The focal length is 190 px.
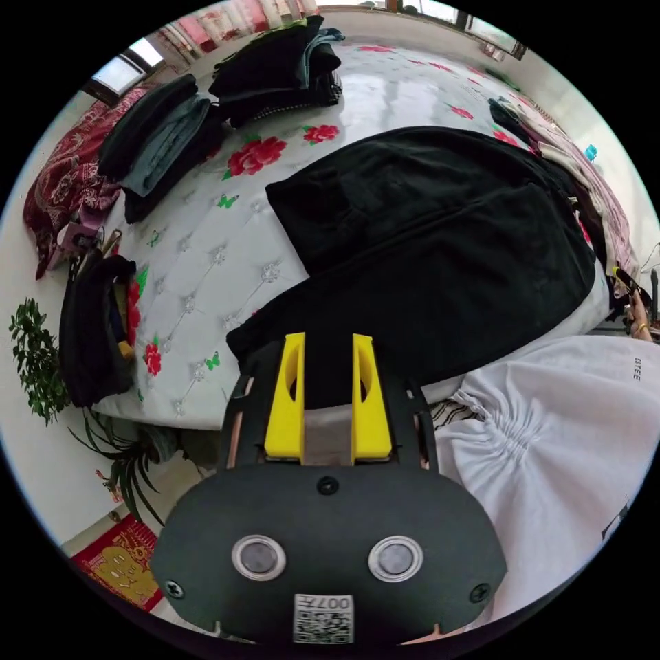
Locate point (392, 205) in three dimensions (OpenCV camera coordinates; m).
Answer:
(0.101, -0.218, 0.274)

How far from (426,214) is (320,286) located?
21.9 cm

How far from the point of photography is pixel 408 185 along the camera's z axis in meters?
0.265

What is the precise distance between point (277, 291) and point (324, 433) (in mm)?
254

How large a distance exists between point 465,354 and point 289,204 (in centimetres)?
39.3

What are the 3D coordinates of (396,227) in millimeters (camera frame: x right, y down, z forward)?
(102, -173, 274)

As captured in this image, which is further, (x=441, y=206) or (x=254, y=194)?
(x=254, y=194)

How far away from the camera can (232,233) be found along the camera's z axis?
1.049 ft

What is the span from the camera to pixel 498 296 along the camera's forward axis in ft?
0.854

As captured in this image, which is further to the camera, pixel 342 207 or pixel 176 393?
pixel 176 393

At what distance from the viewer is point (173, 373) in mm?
339

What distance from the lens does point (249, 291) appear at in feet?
1.046

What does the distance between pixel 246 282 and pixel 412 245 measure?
291mm

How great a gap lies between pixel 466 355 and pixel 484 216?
25.5 centimetres

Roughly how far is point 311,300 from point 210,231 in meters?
0.279

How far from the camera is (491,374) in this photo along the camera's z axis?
0.264 m

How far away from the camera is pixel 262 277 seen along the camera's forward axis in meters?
0.316

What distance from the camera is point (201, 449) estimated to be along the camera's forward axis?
2.949ft

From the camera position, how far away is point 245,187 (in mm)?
315

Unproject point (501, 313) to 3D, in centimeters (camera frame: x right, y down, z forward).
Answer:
(29.6, -3.6, 26.1)
